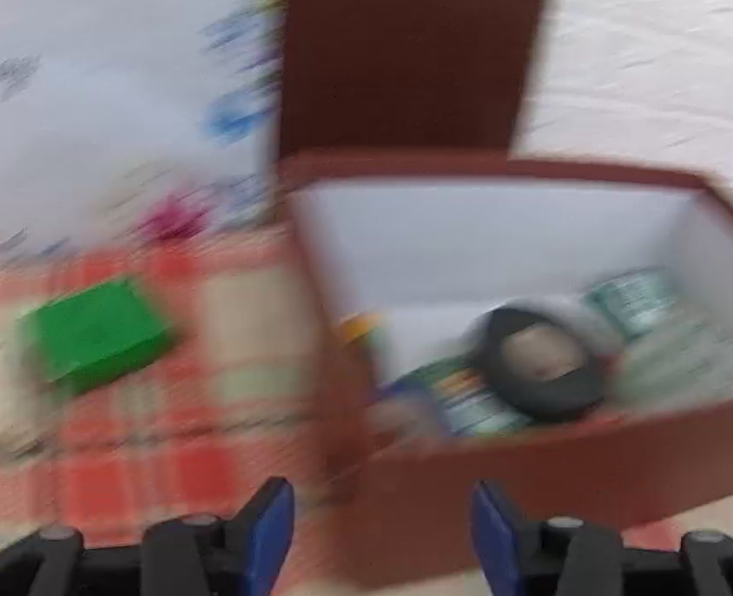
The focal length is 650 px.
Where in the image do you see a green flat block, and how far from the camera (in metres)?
[97,332], 0.314 metres

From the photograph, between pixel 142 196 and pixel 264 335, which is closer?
pixel 264 335

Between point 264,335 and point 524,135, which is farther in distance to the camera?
point 524,135

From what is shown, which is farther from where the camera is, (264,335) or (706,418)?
(264,335)

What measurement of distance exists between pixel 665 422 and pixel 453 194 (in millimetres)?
183

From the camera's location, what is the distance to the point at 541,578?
0.091 metres

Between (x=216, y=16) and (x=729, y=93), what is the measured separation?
0.533 metres

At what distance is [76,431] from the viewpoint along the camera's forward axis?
0.287 metres

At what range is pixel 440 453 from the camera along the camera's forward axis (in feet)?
0.626

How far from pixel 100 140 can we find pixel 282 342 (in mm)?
181

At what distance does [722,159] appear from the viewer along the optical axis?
65.0 cm

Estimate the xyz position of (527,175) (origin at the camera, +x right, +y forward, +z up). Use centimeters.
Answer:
(9.2, 36.2, 7.2)

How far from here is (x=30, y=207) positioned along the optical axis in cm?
39.0

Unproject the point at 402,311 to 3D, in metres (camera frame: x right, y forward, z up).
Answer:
(0.022, 0.391, -0.008)

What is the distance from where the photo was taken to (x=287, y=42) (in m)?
0.399

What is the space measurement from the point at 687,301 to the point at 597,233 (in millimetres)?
86

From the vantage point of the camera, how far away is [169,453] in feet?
0.944

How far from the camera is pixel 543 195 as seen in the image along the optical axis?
1.226 ft

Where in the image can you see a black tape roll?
(540, 367)
